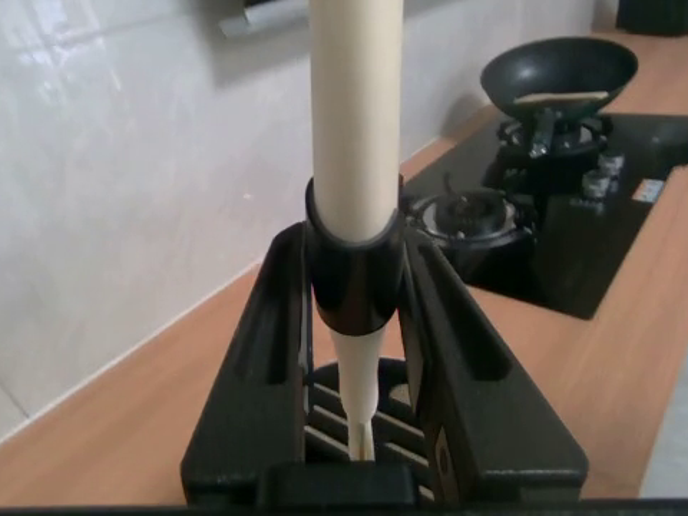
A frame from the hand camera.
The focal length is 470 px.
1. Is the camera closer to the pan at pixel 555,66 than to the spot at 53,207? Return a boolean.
false
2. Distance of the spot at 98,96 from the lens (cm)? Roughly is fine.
56cm
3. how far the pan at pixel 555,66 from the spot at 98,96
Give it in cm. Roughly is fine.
95cm
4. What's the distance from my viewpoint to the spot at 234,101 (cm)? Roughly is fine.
71cm
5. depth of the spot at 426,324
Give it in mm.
90mm
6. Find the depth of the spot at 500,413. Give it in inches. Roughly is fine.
3in
